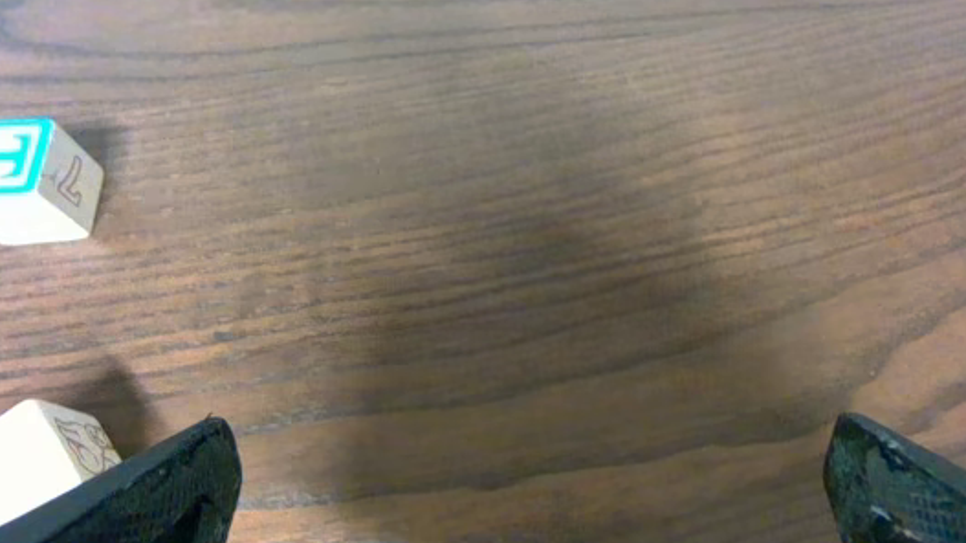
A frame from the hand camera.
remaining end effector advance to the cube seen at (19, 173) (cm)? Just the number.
10.4
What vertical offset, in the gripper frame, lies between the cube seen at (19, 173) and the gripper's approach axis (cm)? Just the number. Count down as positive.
-1.7
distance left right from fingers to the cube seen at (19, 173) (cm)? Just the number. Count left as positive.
15.7
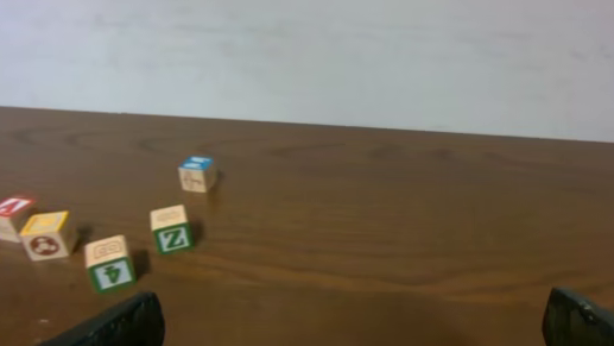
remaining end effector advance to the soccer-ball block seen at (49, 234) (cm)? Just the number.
20.4
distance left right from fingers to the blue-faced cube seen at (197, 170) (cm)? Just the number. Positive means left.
16.5
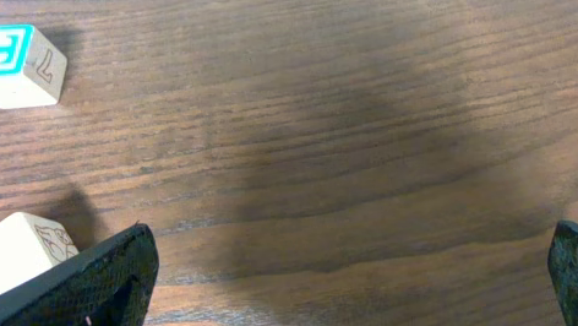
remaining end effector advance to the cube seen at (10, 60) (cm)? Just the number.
10.4
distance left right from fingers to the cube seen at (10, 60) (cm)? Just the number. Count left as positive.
15.7
